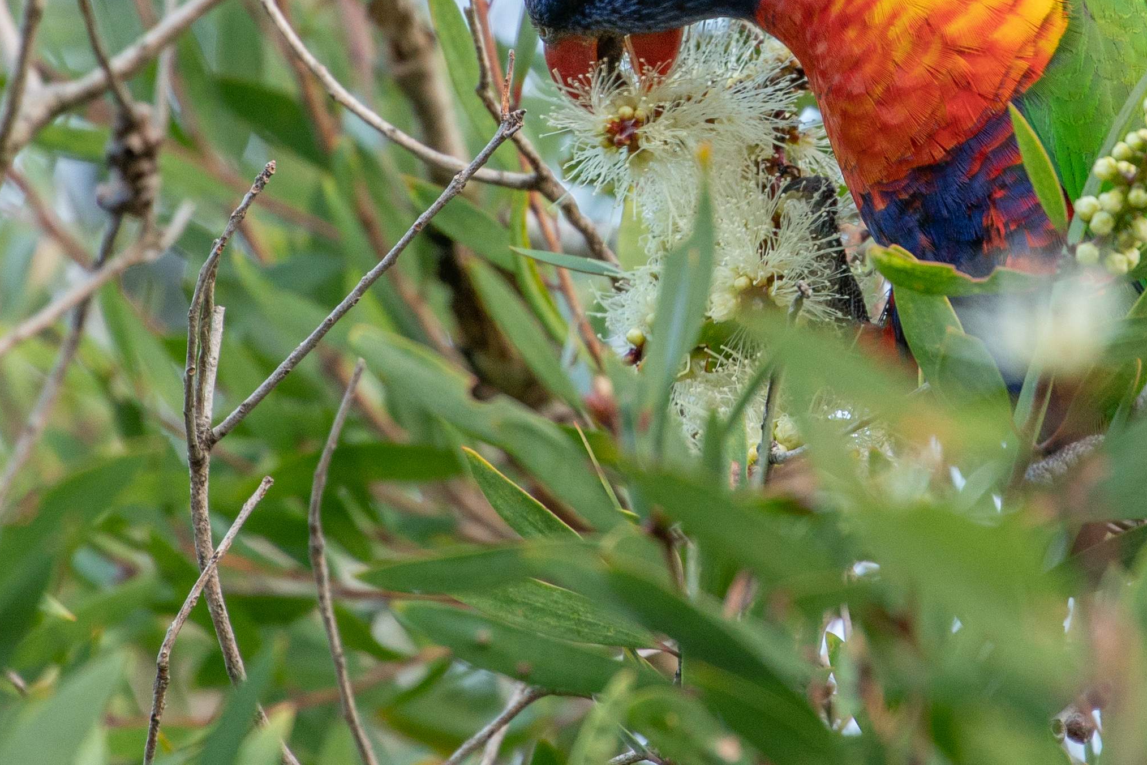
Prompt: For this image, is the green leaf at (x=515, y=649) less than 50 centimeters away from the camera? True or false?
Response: True.

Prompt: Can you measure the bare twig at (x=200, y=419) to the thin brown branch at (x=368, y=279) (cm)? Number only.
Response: 4.2

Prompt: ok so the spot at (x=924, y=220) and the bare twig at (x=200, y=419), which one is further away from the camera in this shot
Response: spot at (x=924, y=220)

